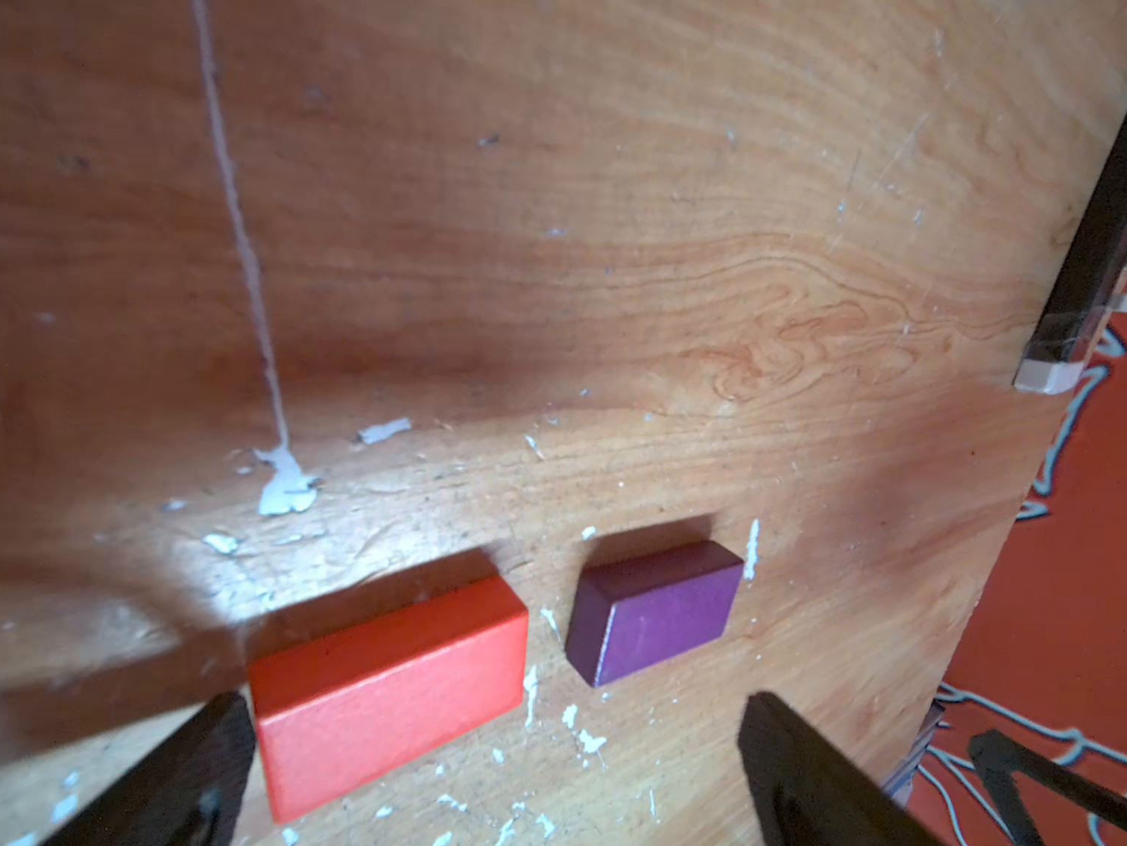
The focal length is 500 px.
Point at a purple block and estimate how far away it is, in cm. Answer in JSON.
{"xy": [657, 612], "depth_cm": 14.6}
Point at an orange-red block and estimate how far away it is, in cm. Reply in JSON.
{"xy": [388, 691], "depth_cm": 10.2}
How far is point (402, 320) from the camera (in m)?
0.094
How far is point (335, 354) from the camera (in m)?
0.090
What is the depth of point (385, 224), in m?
0.087
